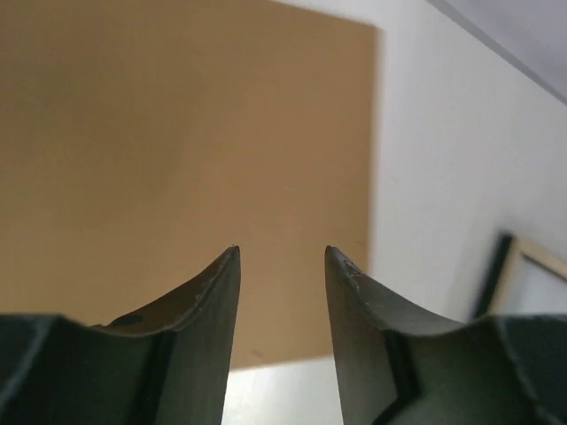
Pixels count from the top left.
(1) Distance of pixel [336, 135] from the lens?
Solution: 301 mm
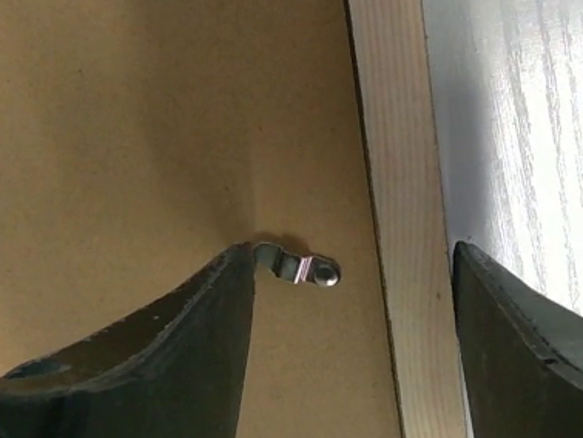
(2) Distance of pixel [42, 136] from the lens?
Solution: 166 mm
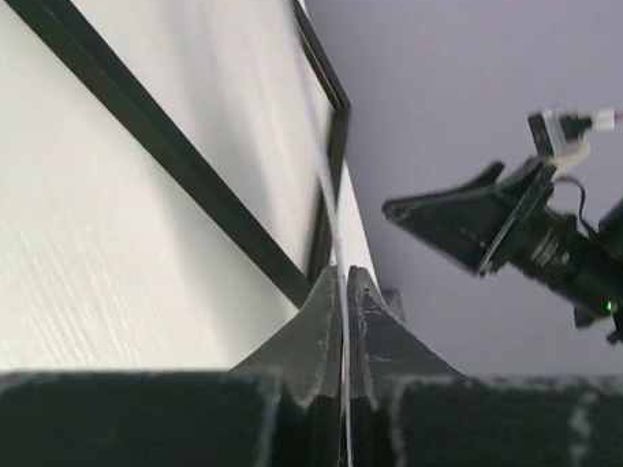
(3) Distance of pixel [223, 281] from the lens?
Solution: 457 mm
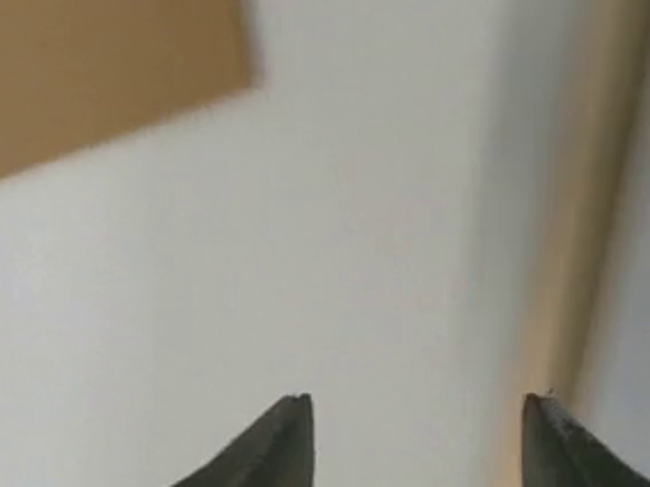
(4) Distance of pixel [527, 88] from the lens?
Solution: 270 mm
